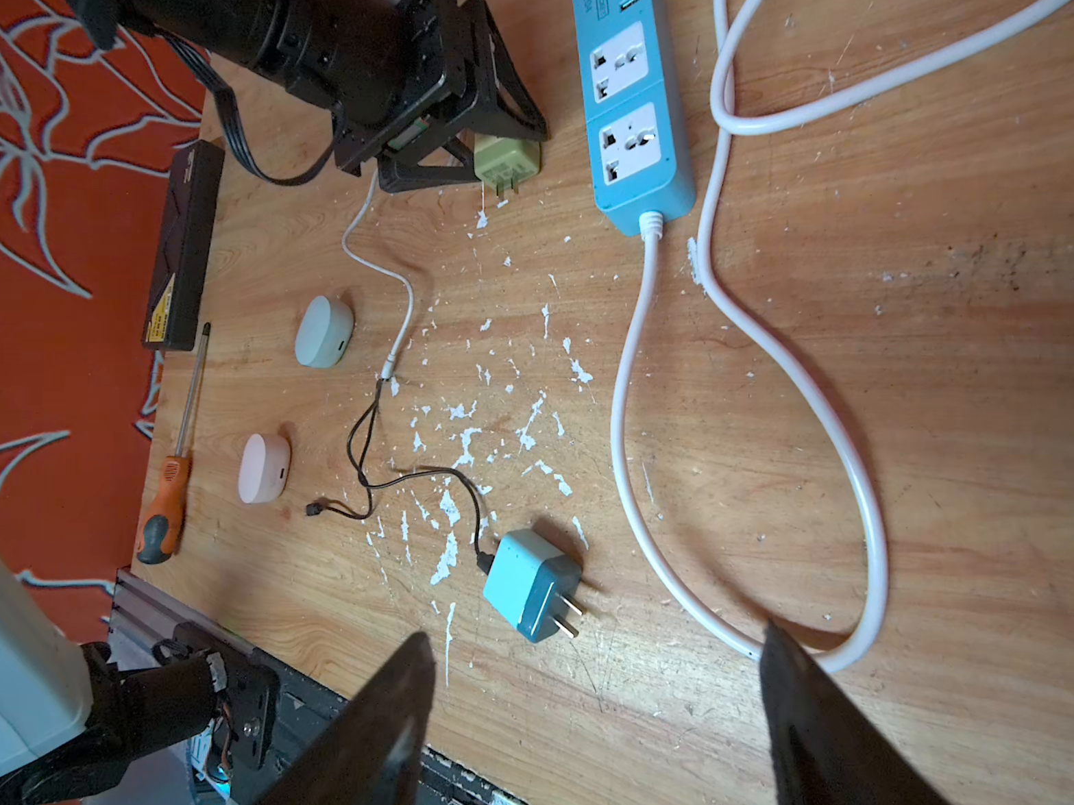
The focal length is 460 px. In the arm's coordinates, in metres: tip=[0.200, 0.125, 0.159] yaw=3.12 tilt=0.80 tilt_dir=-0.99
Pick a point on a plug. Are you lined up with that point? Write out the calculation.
Plug: at (534, 579)
Spot straight below the gripper: (756, 555)
Gap right in the image ≈ -0.113 m
Gap up in the image ≈ -0.017 m
Image right, in the arm's axes = (cos(yaw), sin(yaw)) = (cos(3.12), sin(3.12)) = (-1.000, 0.022)
Image up, in the arm's axes = (-sin(yaw), cos(yaw)) = (-0.022, -1.000)
Move = gap right × image right + gap up × image up = -0.113 × (-1.000, 0.022) + (-0.017) × (-0.022, -1.000) = (0.113, 0.015) m
Goal = tip + move = (0.200, 0.125) + (0.113, 0.015) = (0.313, 0.140) m
Distance to move = √(0.113² + 0.015²) = 0.114 m
Lined up (within 0.02 m)? 0.114 ≥ 0.02, so no
